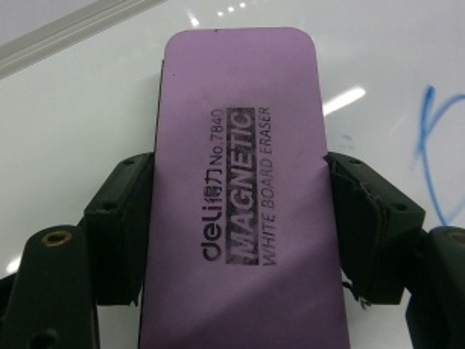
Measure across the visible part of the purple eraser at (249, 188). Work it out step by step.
Physical span ≈ 4.5 cm
Endpoints: (154, 188), (330, 188)
Apparent span = 330 − 154 = 176 px
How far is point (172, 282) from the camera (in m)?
0.08
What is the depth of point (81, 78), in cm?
14.6
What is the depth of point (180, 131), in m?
0.09
